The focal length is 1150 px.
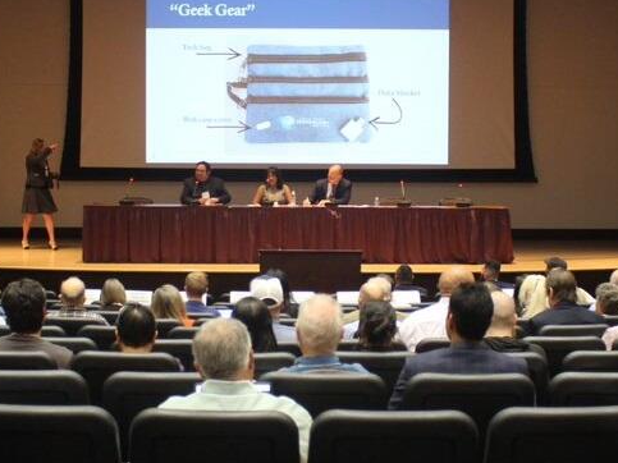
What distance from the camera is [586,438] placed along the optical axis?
8.83 feet

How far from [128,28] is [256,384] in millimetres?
11440

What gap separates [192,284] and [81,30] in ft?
27.6

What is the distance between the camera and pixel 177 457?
262cm

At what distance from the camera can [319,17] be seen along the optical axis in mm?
14072

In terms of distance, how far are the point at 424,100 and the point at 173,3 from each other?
3.31 metres

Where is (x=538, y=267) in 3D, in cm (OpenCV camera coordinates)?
(221, 35, 1114)

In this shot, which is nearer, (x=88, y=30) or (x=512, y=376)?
(x=512, y=376)

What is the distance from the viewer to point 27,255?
40.2 ft

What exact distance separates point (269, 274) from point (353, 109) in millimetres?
6414

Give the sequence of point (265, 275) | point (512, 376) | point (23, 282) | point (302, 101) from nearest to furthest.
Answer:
point (512, 376), point (23, 282), point (265, 275), point (302, 101)

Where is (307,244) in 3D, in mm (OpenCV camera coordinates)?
(-14, 134, 11394)

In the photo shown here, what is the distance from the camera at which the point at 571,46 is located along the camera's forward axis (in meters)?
14.9

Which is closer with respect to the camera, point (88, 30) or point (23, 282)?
point (23, 282)

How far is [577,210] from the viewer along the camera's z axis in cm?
1503

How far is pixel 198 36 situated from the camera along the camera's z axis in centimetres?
1404

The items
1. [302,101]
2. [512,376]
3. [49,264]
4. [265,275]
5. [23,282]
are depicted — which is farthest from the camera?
[302,101]

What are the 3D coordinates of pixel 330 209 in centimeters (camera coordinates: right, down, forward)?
(21, -22, 1138)

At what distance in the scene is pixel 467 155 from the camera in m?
14.5

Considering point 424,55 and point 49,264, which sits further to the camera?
point 424,55

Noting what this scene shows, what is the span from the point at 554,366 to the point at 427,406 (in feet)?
5.42

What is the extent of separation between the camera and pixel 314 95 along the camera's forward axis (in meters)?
13.9

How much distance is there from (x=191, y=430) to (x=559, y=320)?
139 inches
